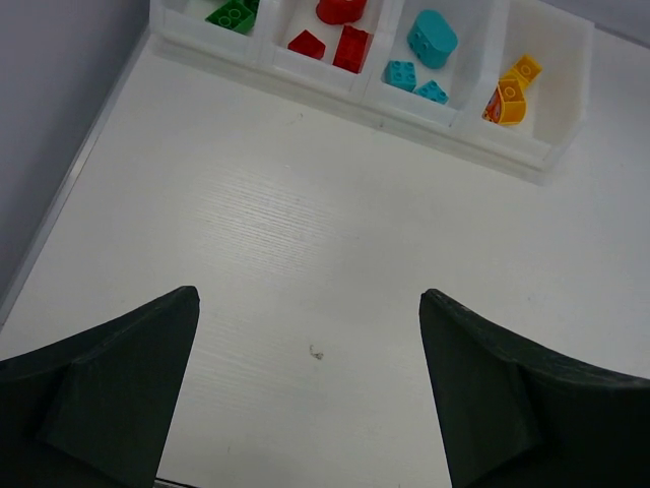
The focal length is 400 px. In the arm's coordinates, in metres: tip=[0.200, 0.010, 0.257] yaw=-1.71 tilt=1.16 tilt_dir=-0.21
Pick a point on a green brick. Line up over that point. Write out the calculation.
Green brick: at (234, 15)
Going straight down, the gripper lands at: (270, 335)
Offset right in the image ≈ -0.058 m
Offset up in the image ≈ 0.359 m
Image right, in the arm's axes = (cos(yaw), sin(yaw)) = (cos(-1.71), sin(-1.71)) = (-0.139, -0.990)
Image up, in the arm's axes = (-sin(yaw), cos(yaw)) = (0.990, -0.139)
Move = offset right × image right + offset up × image up = -0.058 × (-0.139, -0.990) + 0.359 × (0.990, -0.139) = (0.363, 0.008) m
New position = tip + move = (0.200, 0.010) + (0.363, 0.008) = (0.563, 0.018) m
Length of the move = √(0.363² + 0.008²) = 0.363 m
Lined up before the move (within 0.02 m)? 0.363 ≥ 0.02, so no
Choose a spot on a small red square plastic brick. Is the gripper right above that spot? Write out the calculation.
Small red square plastic brick: at (306, 45)
Going straight down, the gripper lands at: (270, 335)
Offset right in the image ≈ 0.024 m
Offset up in the image ≈ 0.323 m
Image right, in the arm's axes = (cos(yaw), sin(yaw)) = (cos(-1.71), sin(-1.71)) = (-0.139, -0.990)
Image up, in the arm's axes = (-sin(yaw), cos(yaw)) = (0.990, -0.139)
Move = offset right × image right + offset up × image up = 0.024 × (-0.139, -0.990) + 0.323 × (0.990, -0.139) = (0.316, -0.069) m
New position = tip + move = (0.200, 0.010) + (0.316, -0.069) = (0.516, -0.059) m
Length of the move = √(0.316² + (-0.069)²) = 0.323 m
Lined up (within 0.02 m)? 0.323 ≥ 0.02, so no
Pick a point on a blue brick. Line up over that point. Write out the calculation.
Blue brick: at (432, 38)
Going straight down, the gripper lands at: (270, 335)
Offset right in the image ≈ 0.175 m
Offset up in the image ≈ 0.347 m
Image right, in the arm's axes = (cos(yaw), sin(yaw)) = (cos(-1.71), sin(-1.71)) = (-0.139, -0.990)
Image up, in the arm's axes = (-sin(yaw), cos(yaw)) = (0.990, -0.139)
Move = offset right × image right + offset up × image up = 0.175 × (-0.139, -0.990) + 0.347 × (0.990, -0.139) = (0.319, -0.221) m
New position = tip + move = (0.200, 0.010) + (0.319, -0.221) = (0.519, -0.211) m
Length of the move = √(0.319² + (-0.221)²) = 0.388 m
Lined up before the move (within 0.02 m)? 0.388 ≥ 0.02, so no
